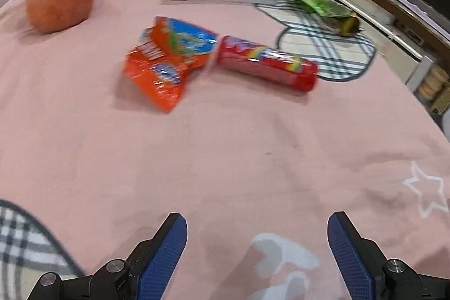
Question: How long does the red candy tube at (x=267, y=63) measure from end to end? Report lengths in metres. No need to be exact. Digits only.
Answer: 0.09

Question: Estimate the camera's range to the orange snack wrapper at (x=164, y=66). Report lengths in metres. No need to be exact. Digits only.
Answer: 0.18

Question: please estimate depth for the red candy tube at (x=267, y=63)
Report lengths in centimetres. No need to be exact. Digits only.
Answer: 20

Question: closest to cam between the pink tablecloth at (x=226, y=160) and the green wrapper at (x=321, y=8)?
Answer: pink tablecloth

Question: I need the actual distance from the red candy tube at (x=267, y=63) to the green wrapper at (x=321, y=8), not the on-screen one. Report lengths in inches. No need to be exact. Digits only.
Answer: 8

